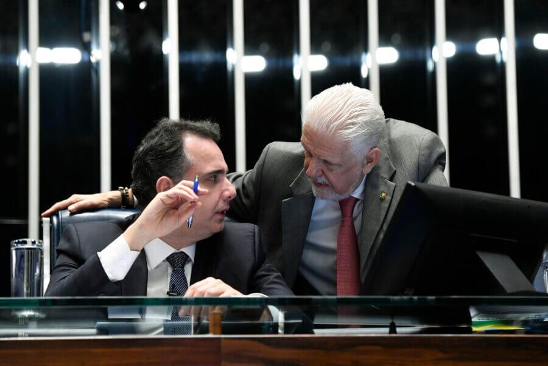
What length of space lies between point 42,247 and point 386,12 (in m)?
5.15

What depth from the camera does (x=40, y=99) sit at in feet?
30.0

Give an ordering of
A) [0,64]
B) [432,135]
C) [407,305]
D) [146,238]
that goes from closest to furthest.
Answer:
[407,305], [146,238], [432,135], [0,64]

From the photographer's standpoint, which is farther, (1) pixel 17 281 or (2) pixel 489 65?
(2) pixel 489 65

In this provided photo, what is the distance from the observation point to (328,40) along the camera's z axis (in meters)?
9.52

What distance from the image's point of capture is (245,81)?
9.52 m

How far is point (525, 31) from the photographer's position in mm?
9359

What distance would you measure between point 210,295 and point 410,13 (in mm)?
6627

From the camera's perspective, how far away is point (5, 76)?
896cm

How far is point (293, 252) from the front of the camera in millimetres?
4812

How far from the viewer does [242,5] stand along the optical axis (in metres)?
9.55

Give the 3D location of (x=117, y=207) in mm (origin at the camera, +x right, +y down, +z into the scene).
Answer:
(-575, 91, 5207)

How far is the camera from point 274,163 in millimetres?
5223

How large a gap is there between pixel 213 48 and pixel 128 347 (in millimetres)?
7444

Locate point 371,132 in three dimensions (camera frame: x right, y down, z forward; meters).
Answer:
(0.33, -0.17, 4.84)

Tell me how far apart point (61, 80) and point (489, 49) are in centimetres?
285

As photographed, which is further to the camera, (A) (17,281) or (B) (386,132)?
(B) (386,132)

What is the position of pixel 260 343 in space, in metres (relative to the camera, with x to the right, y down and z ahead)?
(-0.02, 0.25, 2.19)

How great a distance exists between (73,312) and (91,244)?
2118 millimetres

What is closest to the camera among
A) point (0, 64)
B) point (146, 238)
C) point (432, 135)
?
point (146, 238)

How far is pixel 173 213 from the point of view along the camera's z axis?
4.04 metres

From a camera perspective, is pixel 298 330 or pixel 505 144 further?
pixel 505 144

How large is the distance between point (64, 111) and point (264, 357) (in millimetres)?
7110
